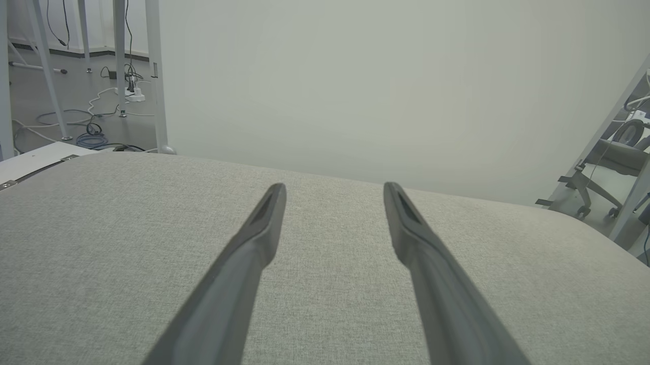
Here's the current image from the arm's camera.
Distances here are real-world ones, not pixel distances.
> Tell me how far it is between the point at x=136, y=290 and the point at x=67, y=145. A rough figure will do. Reply in plain English.
About 0.84 metres apart.
> Let me know the depth of the point at x=315, y=123. A rough figure will do. Reply in plain English.
Its depth is about 0.65 metres.
> Give me the difference in range between the point at x=82, y=130 and the point at x=498, y=46, the first being farther. A rough figure will do. Reply in plain English.
Around 0.60 metres, I think.
> What's the camera's distance to the point at x=136, y=290? A rough figure will do. Reply in plain English.
About 0.20 metres.
> Which lies at the greater depth: the point at x=450, y=184 or the point at x=285, y=341? Reply in plain English.
The point at x=450, y=184 is deeper.
> Report the depth value at the point at x=67, y=145. A rough figure will do. Reply in plain English.
0.72 metres from the camera.
